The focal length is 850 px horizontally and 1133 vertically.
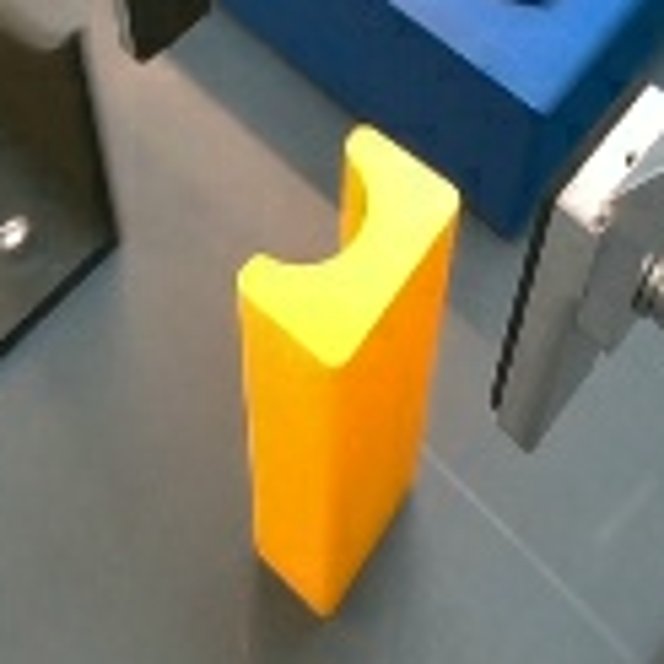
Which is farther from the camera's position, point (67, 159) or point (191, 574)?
point (67, 159)

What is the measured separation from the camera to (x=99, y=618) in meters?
0.249

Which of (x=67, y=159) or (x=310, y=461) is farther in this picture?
(x=67, y=159)

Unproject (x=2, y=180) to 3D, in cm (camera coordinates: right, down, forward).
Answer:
(-12.7, -4.4, 31.8)

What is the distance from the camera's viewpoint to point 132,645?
0.808 feet

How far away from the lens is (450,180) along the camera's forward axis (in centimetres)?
32.7

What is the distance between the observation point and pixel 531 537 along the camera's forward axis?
10.50 inches

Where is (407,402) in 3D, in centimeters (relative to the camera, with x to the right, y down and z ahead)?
(2.0, 1.4, 22.5)

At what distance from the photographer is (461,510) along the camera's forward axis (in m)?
0.270

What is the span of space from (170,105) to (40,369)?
0.349 feet

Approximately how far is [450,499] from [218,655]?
82 millimetres

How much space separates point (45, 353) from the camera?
291 mm

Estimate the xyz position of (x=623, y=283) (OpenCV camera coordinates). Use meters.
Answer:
(0.038, -0.005, 0.111)

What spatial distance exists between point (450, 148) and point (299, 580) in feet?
0.458

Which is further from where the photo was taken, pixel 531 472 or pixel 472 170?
pixel 472 170

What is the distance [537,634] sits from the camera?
0.252 meters

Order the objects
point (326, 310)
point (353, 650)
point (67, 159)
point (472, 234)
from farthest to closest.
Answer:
point (472, 234)
point (67, 159)
point (353, 650)
point (326, 310)

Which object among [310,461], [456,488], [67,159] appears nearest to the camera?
[310,461]

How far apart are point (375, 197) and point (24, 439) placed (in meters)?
0.148

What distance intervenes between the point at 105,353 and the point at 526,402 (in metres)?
0.194

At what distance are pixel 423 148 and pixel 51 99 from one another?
14.0 centimetres

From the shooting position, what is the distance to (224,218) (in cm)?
32.2

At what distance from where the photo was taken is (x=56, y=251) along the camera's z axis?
0.303m
